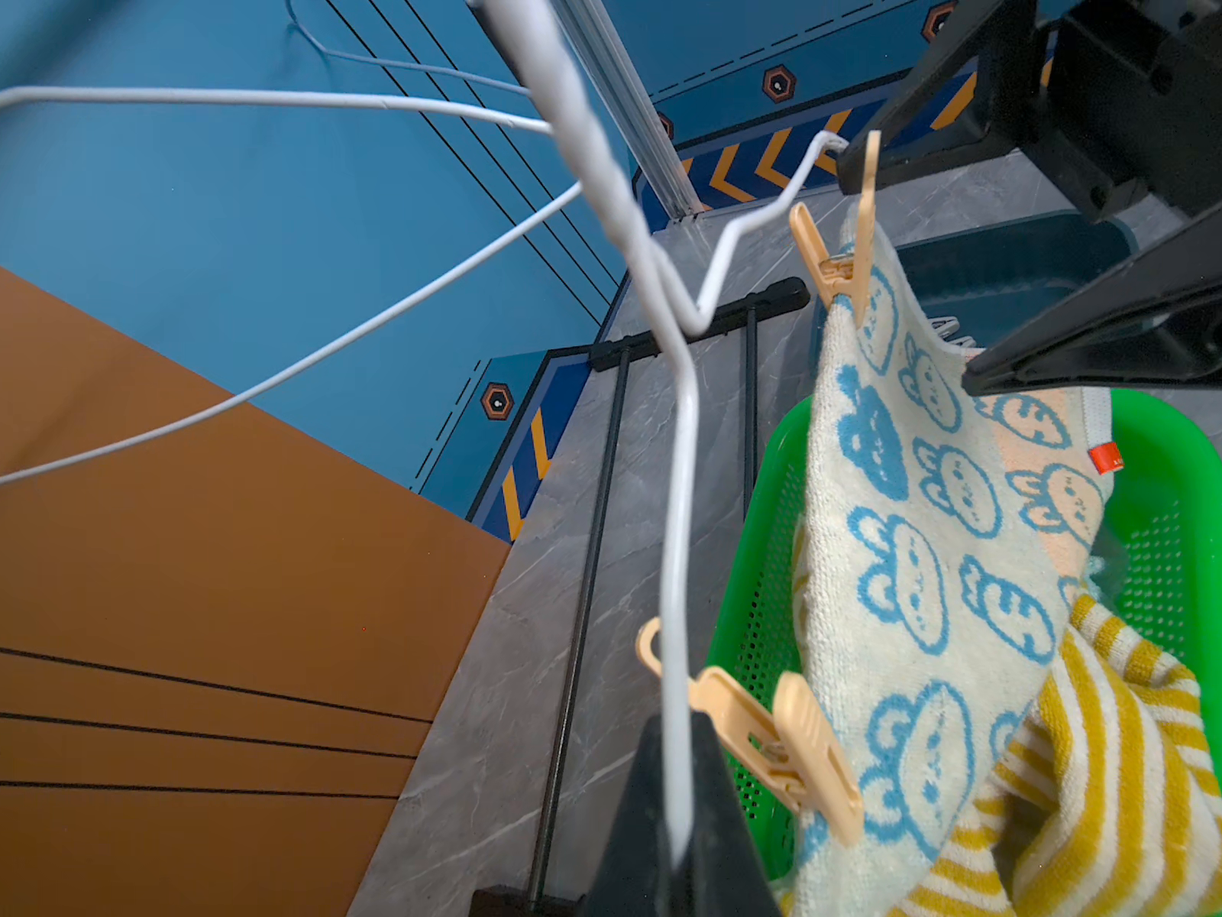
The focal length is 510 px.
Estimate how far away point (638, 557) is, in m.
0.557
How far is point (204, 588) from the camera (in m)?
0.417
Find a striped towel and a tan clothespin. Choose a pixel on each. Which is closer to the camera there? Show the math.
Striped towel: at (1097, 826), depth ≈ 21.1 cm
Tan clothespin: at (786, 746), depth ≈ 11.8 cm
Compare the depths: 11.8 < 21.1
Closer to the camera: tan clothespin
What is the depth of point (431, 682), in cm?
58.2
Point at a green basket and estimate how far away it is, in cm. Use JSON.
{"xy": [1168, 513], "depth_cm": 29.9}
